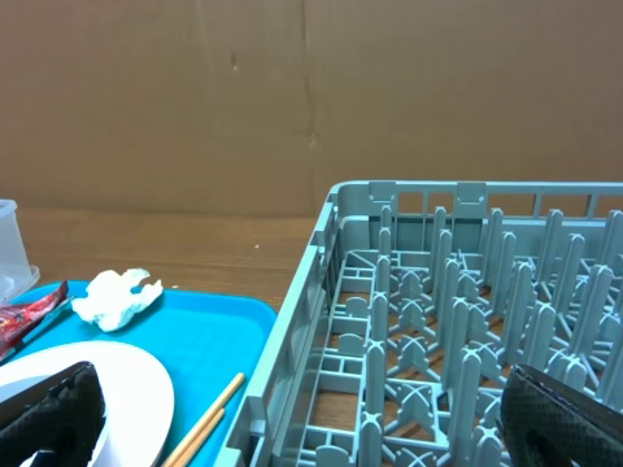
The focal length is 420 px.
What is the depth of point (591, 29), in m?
0.464
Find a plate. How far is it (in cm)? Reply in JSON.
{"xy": [135, 380], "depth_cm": 32.7}
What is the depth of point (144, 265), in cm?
54.4
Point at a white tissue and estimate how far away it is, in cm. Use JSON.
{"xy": [112, 305], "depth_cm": 40.7}
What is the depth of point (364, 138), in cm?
57.8
